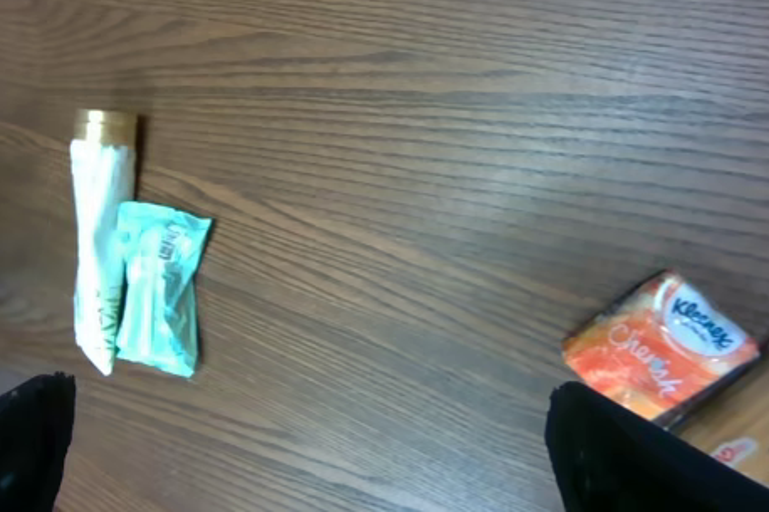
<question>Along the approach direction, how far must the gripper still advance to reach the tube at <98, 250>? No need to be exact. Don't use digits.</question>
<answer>thirty centimetres</answer>
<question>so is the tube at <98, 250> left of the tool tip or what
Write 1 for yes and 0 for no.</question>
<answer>1</answer>
